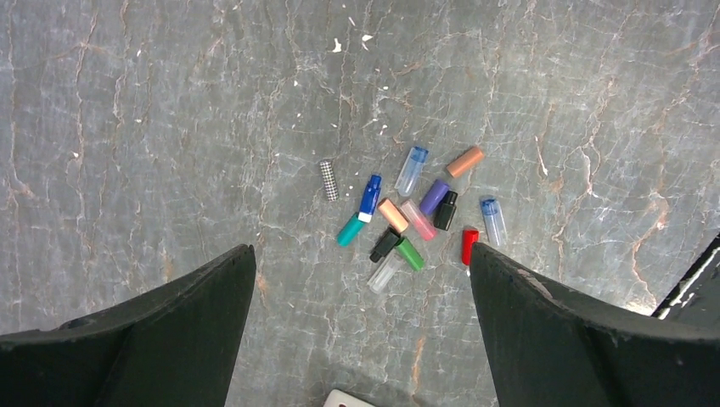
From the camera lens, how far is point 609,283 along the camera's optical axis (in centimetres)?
32.1

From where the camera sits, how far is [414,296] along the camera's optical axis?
34.7 cm

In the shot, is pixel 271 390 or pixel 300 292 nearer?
pixel 300 292

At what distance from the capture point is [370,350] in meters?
0.37

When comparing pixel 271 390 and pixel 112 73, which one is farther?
pixel 271 390

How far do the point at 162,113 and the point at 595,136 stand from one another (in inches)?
14.70

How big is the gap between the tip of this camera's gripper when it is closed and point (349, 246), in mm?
195

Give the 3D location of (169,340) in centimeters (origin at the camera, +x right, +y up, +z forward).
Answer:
(-4.5, -3.1, 8.3)

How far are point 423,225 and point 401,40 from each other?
15.3 centimetres

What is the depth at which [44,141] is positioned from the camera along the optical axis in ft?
1.17

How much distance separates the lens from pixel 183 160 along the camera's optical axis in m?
0.34

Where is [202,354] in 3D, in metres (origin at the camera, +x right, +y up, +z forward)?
(-0.045, -0.041, 0.100)

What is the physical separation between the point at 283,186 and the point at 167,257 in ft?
0.48

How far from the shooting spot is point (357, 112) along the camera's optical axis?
0.31m

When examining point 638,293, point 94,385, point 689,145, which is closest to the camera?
point 94,385

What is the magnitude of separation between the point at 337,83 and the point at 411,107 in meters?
0.07

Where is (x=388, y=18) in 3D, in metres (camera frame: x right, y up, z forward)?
(0.018, 0.148, 0.290)

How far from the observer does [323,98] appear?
12.29 inches

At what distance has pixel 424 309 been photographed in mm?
349

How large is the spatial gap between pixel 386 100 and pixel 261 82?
10.9 cm

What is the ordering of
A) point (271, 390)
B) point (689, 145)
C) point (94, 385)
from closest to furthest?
point (94, 385) → point (689, 145) → point (271, 390)

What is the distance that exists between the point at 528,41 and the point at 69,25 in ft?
1.29

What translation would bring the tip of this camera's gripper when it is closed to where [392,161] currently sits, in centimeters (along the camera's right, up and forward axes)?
(2.5, 5.6, 16.9)

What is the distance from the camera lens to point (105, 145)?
1.143 ft

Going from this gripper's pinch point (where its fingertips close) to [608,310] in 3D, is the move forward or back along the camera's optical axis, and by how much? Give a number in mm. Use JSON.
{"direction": "back", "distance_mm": 68}

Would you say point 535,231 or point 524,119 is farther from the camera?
point 535,231

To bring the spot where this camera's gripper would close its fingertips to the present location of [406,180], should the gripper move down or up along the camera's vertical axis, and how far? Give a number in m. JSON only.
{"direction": "up", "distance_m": 0.040}
